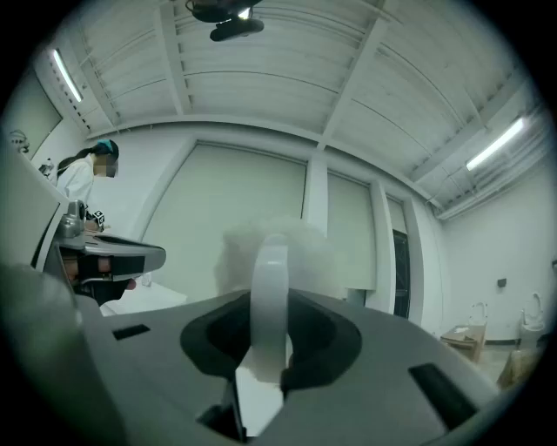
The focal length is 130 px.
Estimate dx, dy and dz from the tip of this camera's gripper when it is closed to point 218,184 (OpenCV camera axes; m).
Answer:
(-0.646, -0.489, 1.223)

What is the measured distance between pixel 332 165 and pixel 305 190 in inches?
22.71

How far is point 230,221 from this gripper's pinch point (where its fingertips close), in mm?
1195

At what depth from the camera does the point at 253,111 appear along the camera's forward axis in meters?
1.278

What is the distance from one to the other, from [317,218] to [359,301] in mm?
1186

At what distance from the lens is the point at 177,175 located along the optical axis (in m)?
1.290

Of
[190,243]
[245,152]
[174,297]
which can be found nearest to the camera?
[174,297]

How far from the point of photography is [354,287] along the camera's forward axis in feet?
3.941

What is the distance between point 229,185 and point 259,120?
0.839m

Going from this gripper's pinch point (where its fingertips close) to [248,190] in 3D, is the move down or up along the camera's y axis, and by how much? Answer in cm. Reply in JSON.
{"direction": "up", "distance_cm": 41.5}

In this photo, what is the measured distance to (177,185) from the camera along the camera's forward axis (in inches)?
49.21

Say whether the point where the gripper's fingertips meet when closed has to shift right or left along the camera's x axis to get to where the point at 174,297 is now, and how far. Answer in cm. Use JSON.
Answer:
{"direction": "left", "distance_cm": 73.5}

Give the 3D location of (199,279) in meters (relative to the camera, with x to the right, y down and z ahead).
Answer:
(-0.673, 0.472, 0.989)

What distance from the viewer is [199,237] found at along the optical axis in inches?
43.73

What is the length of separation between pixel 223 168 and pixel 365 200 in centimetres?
186.4

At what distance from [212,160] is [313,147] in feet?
4.167

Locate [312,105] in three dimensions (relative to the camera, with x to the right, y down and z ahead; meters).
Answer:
(0.378, -1.321, 1.153)

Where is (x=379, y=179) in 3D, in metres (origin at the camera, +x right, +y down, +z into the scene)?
(1.429, -0.630, 1.549)

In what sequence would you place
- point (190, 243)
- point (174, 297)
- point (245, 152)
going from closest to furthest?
1. point (174, 297)
2. point (190, 243)
3. point (245, 152)

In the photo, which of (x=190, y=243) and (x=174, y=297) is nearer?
(x=174, y=297)

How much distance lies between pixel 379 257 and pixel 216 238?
5.846 feet

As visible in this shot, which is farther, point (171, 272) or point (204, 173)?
point (204, 173)

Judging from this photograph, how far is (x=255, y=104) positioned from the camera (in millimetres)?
1198

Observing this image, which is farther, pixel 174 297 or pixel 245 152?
pixel 245 152

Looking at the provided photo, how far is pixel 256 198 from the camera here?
1343 millimetres

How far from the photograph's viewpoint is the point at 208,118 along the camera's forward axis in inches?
50.52

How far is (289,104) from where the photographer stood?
1175 millimetres
